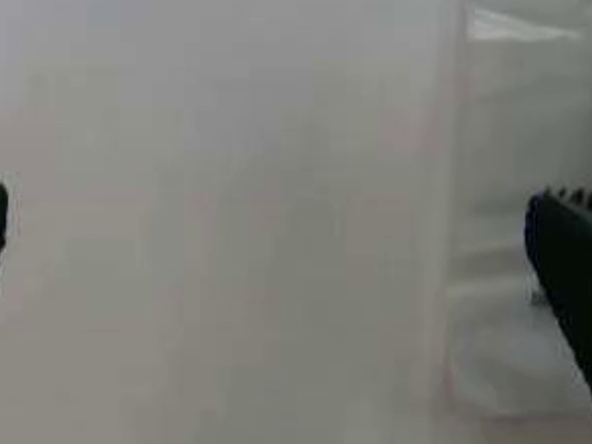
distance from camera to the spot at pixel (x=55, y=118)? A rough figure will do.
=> 46 cm
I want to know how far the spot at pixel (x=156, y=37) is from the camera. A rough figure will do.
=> 45 cm
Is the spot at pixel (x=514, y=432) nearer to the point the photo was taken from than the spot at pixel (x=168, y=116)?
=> nope
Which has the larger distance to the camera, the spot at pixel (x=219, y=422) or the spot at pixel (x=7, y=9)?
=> the spot at pixel (x=219, y=422)
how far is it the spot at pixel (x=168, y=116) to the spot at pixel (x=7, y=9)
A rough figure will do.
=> 13 cm
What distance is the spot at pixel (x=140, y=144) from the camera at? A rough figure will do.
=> 47 cm
